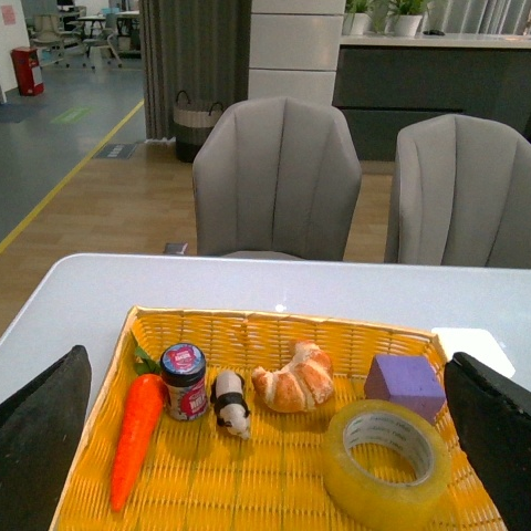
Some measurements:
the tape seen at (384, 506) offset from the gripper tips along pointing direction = 0.144 m
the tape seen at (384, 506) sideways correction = Right by 0.128 m
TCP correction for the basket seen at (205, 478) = Left by 0.026 m, down by 0.324 m
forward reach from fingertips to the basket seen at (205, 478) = 0.196 m
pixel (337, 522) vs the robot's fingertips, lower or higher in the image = Lower
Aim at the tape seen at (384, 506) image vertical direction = Down
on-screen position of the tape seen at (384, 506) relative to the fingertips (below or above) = Below
